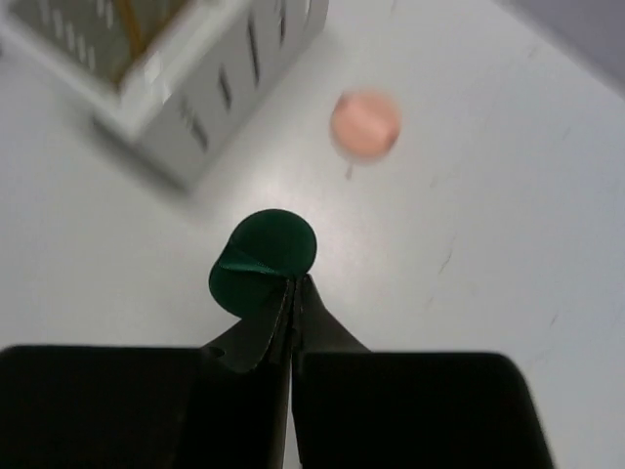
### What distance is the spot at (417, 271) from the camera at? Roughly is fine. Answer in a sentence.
The distance from the camera to the spot at (417, 271) is 329 millimetres.

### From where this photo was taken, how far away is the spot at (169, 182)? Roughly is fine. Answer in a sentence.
Along the camera's viewing axis, the spot at (169, 182) is 324 millimetres out.

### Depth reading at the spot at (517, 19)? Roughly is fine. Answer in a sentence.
From the viewpoint of this photo, the spot at (517, 19) is 342 millimetres away.

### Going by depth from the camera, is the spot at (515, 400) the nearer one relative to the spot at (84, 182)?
yes

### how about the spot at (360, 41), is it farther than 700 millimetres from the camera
no

